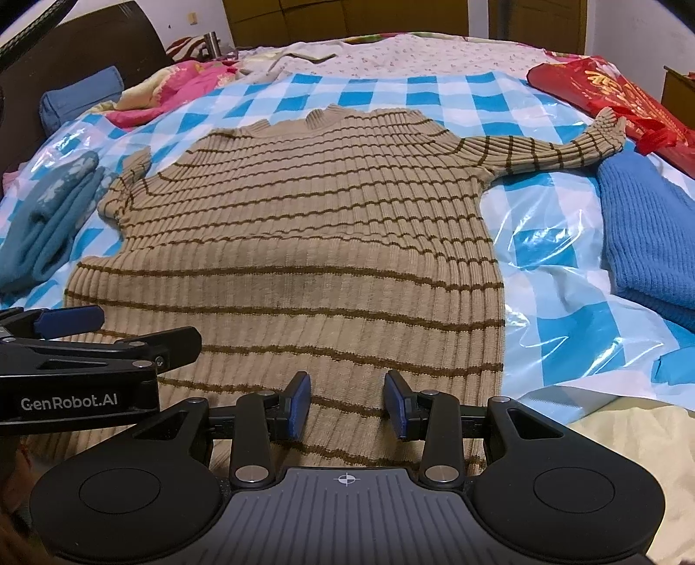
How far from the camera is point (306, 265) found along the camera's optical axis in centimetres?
19.6

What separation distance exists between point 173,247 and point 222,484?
0.683 ft

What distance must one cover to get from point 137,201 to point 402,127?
1.143 feet

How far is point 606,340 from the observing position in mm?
152

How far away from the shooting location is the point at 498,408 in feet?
0.262

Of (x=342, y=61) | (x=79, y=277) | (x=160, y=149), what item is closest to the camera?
(x=79, y=277)

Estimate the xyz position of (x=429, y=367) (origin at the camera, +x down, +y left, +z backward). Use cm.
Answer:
(3.6, -4.3, -16.9)

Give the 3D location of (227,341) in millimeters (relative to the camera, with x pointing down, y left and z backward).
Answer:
(25, 76, -190)

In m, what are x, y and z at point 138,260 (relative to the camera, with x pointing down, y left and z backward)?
(-0.032, 0.166, -0.215)

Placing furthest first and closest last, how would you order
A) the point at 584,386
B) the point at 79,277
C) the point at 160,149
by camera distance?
1. the point at 160,149
2. the point at 79,277
3. the point at 584,386

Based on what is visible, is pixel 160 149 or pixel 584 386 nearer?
pixel 584 386

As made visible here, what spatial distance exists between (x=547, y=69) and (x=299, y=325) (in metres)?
0.639

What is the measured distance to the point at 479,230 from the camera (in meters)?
0.232

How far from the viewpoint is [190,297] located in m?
0.207

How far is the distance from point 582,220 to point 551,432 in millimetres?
251

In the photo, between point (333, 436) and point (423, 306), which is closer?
point (333, 436)

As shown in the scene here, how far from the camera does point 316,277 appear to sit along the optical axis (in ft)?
0.640

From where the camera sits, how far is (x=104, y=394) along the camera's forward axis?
2.70 inches

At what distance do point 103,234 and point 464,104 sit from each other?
54.3 cm

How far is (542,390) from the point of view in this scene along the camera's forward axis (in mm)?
145

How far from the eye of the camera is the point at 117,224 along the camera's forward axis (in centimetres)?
31.9

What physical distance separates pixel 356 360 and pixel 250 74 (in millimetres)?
724

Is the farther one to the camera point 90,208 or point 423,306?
point 90,208
